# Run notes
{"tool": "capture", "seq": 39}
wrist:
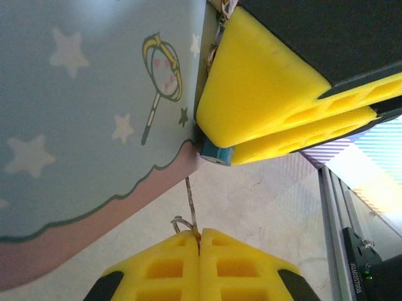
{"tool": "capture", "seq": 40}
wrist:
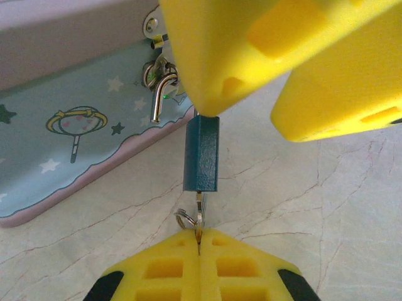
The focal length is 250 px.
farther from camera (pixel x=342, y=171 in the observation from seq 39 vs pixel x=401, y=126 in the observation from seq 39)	pixel x=342, y=171 in the observation from seq 39
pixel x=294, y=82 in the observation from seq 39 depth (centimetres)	6.2
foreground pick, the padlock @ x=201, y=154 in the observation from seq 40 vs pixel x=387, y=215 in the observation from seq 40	padlock @ x=201, y=154 in the observation from seq 40
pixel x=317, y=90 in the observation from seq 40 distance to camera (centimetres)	7.1
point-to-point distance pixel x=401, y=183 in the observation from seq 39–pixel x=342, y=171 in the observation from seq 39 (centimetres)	11.2
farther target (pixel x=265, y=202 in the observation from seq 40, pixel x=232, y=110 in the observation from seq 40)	pixel x=232, y=110 in the observation from seq 40
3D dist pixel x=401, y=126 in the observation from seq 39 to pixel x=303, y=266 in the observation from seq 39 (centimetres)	42.0
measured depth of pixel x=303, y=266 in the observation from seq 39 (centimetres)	24.7
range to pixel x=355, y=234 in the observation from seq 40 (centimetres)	11.3
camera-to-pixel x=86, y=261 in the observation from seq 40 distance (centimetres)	9.4
